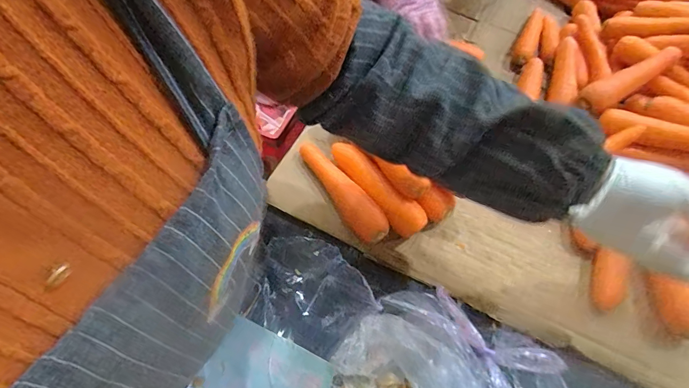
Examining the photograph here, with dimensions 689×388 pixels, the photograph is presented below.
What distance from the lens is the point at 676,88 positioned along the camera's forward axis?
545mm

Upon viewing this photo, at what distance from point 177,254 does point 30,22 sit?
0.108 metres

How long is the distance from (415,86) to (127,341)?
246 millimetres

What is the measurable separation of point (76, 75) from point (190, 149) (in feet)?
0.182

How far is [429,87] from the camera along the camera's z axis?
29.4 centimetres

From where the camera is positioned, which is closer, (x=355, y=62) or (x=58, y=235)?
(x=58, y=235)

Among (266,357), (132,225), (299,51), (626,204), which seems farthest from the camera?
(266,357)

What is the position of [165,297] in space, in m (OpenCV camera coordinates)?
(-0.089, 0.051, 0.191)

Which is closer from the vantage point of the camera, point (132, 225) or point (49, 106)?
point (49, 106)

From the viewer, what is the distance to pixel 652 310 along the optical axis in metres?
0.436

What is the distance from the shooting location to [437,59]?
0.302m

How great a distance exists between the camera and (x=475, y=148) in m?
0.293

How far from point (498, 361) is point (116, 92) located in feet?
1.236

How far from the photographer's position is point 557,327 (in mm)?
429

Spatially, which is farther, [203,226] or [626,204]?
[626,204]

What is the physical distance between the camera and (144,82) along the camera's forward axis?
0.567 feet

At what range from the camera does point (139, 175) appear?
0.176 meters

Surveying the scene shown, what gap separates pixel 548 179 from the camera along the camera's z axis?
0.289 m

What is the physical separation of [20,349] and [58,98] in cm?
10.1

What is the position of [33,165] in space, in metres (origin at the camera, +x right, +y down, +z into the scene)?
(-0.119, -0.011, 0.147)

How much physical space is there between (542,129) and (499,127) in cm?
3.0

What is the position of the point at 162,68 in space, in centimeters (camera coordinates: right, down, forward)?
(-8.4, -5.8, 17.7)

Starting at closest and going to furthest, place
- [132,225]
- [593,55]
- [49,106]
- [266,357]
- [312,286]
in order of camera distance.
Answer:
[49,106] → [132,225] → [266,357] → [312,286] → [593,55]
